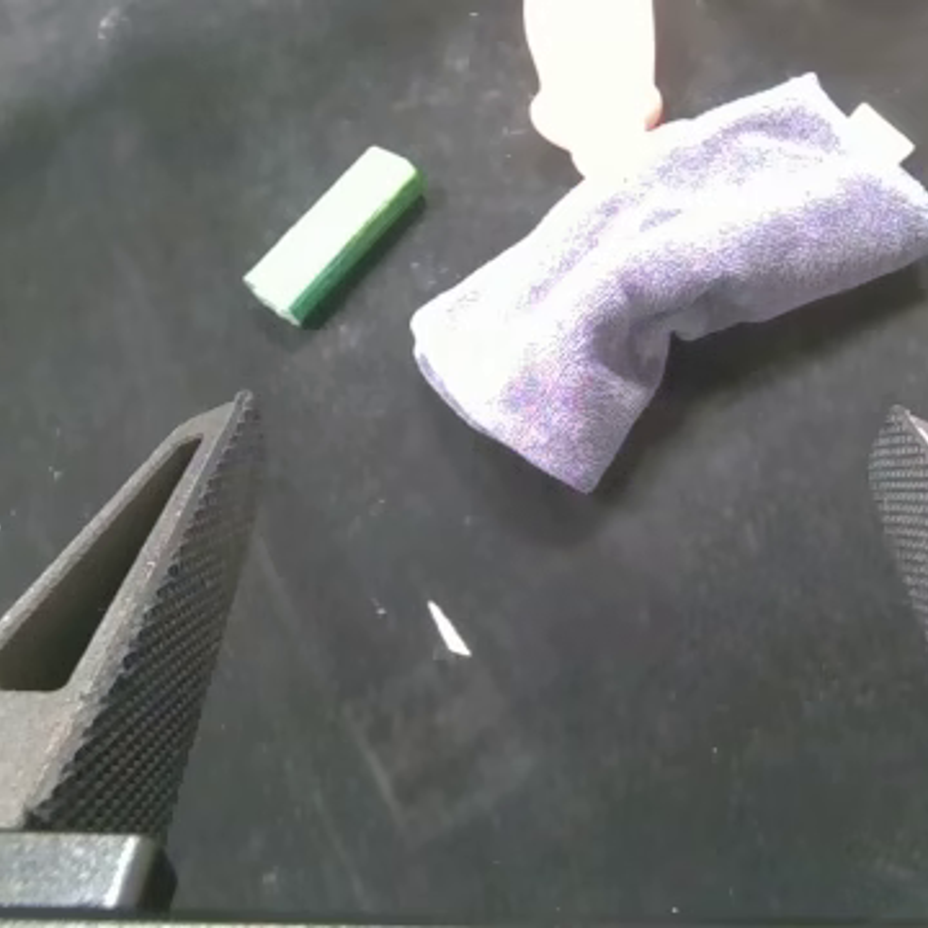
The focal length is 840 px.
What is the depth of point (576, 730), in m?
0.251
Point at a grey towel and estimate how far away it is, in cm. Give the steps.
Position in the image: (764, 215)
Opposite edges: (469, 420), (860, 143)
Span in pixels = √((860 - 469)² + (420 - 143)²) = 479 px
True span ≈ 16.3 cm
Distance = focal length × true span / span in pixels = 840 × 16.3 / 479 = 28.6 cm
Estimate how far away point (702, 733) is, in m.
0.241
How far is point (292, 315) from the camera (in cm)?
33.4
